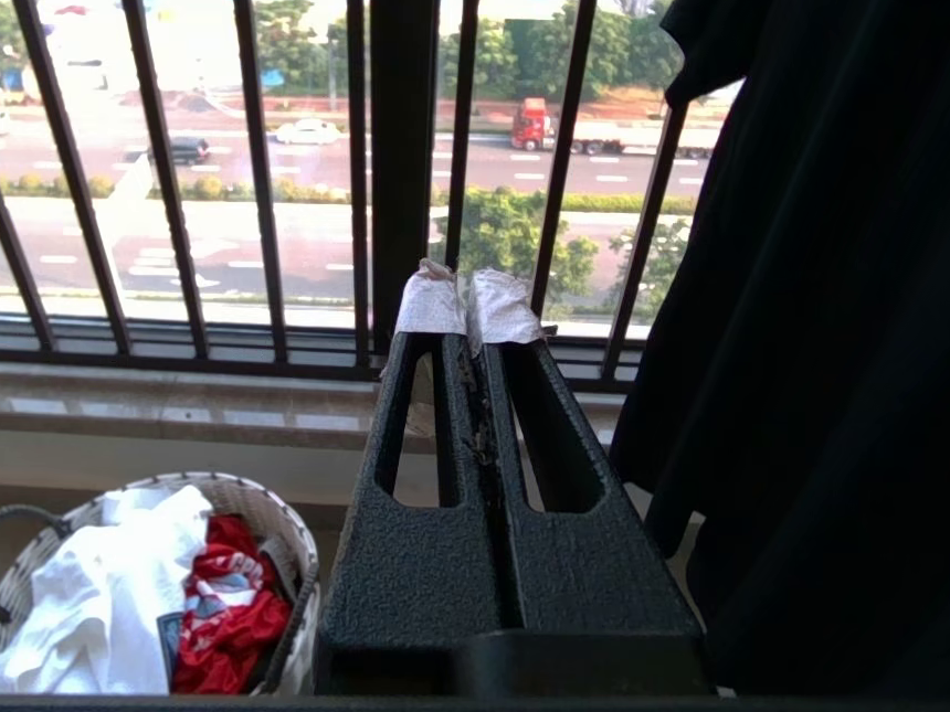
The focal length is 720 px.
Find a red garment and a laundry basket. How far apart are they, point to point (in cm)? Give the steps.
Red garment: at (234, 619), depth ≈ 82.7 cm
Laundry basket: at (239, 498), depth ≈ 100.3 cm
Difference across the image ≈ 10.3 cm
Depth difference = 100.3 − 82.7 = 17.6 cm
Total distance = √(difference across the image² + depth difference²) = √(10.3² + 17.6²) = 20.4 cm
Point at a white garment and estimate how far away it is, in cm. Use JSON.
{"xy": [106, 586], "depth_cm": 80.3}
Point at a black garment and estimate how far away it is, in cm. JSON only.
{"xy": [863, 412], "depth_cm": 36.8}
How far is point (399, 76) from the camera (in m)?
0.663
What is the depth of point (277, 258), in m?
1.051
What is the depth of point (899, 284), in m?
0.349
